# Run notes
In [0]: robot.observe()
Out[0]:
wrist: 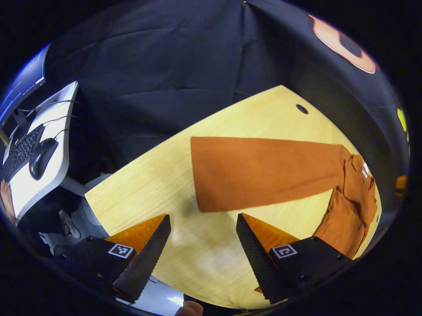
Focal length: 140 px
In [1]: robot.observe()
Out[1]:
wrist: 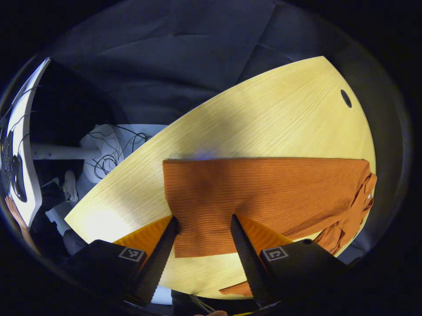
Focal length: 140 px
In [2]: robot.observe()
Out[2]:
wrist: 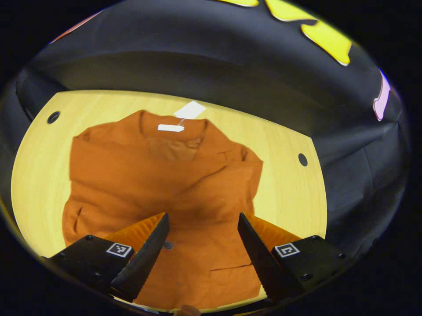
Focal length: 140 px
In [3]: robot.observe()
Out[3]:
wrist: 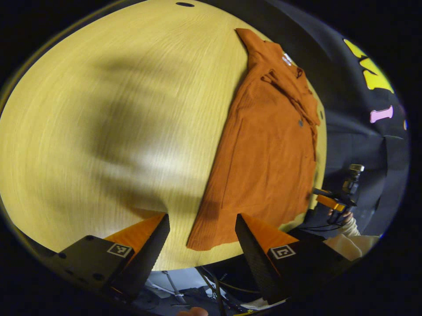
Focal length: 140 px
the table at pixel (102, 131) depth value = 3.8 in
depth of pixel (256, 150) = 8.5 in
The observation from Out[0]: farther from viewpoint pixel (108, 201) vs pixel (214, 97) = Pixel (214, 97)
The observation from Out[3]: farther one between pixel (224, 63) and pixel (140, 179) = Pixel (224, 63)
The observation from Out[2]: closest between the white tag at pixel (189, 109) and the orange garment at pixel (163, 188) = The orange garment
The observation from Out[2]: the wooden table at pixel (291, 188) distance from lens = 15.2 in
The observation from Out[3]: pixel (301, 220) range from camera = 20.2 in
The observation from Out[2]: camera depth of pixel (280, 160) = 16.6 in
